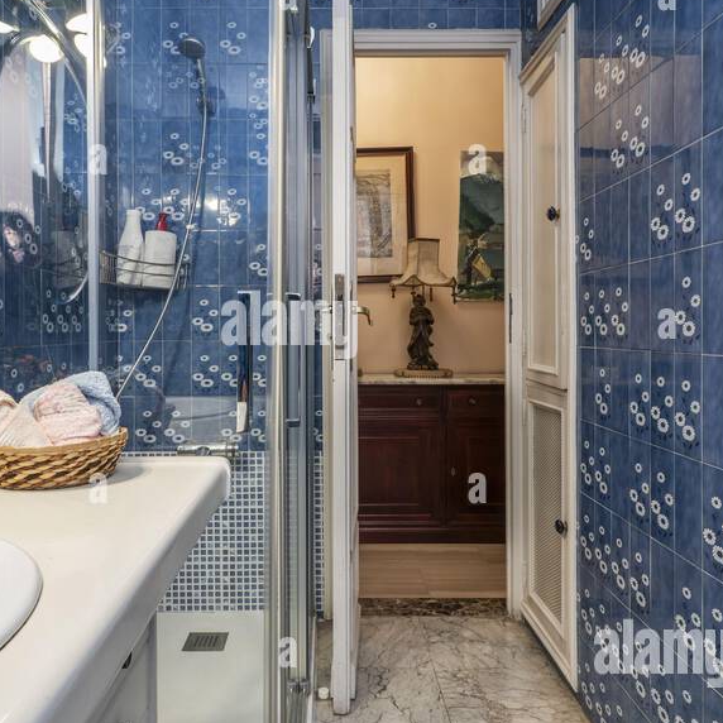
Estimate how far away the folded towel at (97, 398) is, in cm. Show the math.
Edge pixels: (76, 373), (116, 432)
Actual size ~ 12.1 cm
Size in the image = sqrt((116 - 76)**2 + (432 - 373)**2) = 71 px
Focal length ~ 700 px
Depth = focal length * actual size / size in the image = 700 * 12.1 / 71 = 119.3 cm
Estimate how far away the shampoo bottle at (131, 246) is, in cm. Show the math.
Edge pixels: (137, 208), (123, 285)
Actual size ~ 16.4 cm
Size in the image = sqrt((137 - 123)**2 + (285 - 208)**2) = 78 px
Depth = focal length * actual size / size in the image = 700 * 16.4 / 78 = 147.2 cm
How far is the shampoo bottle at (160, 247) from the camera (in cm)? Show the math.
Edge pixels: (164, 212), (151, 288)
Actual size ~ 16.3 cm
Size in the image = sqrt((164 - 151)**2 + (288 - 212)**2) = 77 px
Depth = focal length * actual size / size in the image = 700 * 16.3 / 77 = 148.2 cm
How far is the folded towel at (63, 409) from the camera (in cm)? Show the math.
Edge pixels: (54, 383), (82, 442)
Actual size ~ 10.1 cm
Size in the image = sqrt((82 - 54)**2 + (442 - 383)**2) = 65 px
Depth = focal length * actual size / size in the image = 700 * 10.1 / 65 = 108.8 cm
